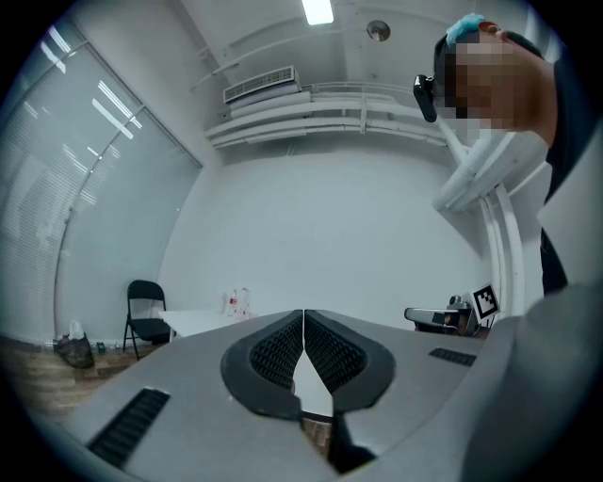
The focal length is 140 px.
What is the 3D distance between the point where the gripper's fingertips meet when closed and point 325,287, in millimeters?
1027

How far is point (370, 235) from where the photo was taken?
1127mm

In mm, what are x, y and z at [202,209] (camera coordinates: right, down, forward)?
(-1418, -445, 1739)

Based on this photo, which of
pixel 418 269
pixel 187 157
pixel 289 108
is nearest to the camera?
pixel 418 269

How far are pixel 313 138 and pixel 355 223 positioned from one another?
4.594ft

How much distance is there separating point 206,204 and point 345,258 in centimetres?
191.4

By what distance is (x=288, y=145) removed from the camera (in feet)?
5.807

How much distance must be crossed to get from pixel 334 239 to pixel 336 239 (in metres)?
0.024

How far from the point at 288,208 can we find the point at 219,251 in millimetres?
890

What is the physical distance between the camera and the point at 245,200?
5.170 feet

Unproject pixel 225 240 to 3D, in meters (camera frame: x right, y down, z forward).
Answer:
(-0.844, -0.005, 1.447)

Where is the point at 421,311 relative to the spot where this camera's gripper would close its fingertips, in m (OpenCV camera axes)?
(0.218, 0.081, 0.098)

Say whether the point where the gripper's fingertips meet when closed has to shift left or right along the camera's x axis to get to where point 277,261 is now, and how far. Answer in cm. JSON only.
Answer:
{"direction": "left", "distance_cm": 23.2}

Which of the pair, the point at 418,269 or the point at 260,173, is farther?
the point at 260,173

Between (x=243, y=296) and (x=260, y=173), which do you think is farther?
(x=260, y=173)

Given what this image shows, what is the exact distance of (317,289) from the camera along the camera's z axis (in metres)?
1.081

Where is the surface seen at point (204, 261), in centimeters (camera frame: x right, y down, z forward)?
(-111.0, 23.1, 142.3)

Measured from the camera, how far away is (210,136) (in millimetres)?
1541

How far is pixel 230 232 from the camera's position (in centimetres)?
146.7

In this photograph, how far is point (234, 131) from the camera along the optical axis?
1535mm

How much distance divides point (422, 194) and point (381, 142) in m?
0.872

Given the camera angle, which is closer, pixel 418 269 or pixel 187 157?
pixel 418 269

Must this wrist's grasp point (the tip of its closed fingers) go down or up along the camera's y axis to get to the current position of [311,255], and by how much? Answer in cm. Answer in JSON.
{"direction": "down", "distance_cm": 7.0}

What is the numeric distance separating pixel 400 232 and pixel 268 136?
1814mm

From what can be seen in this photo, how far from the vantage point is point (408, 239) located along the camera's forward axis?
41.01 inches

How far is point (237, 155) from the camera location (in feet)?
6.526

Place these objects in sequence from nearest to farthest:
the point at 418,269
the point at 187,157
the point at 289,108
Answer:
1. the point at 418,269
2. the point at 289,108
3. the point at 187,157
